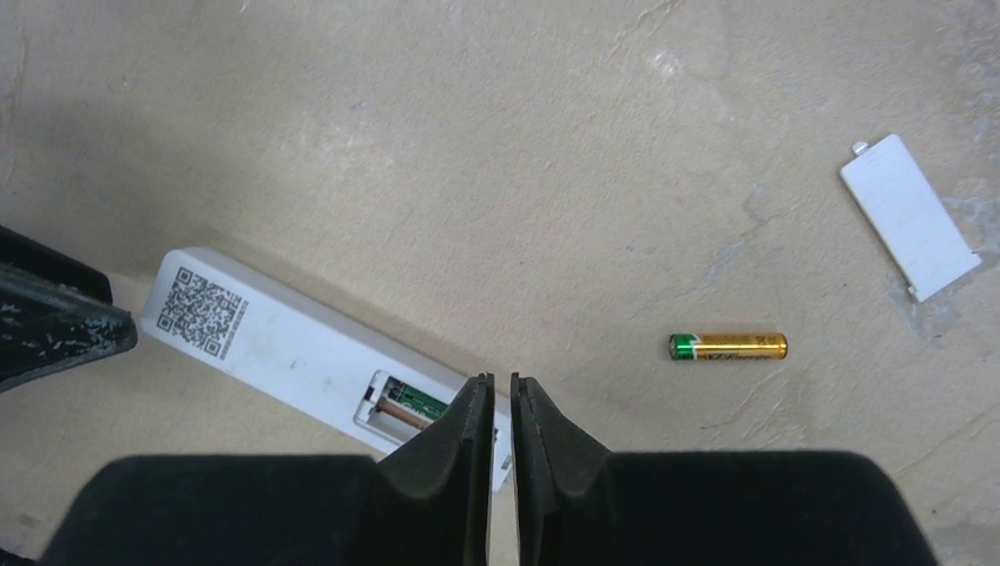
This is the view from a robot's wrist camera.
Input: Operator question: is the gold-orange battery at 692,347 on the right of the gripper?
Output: yep
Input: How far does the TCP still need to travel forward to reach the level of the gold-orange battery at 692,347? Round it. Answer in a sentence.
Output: In the gripper's forward direction, the gap from the tips to the gold-orange battery at 692,347 measures 3 cm.
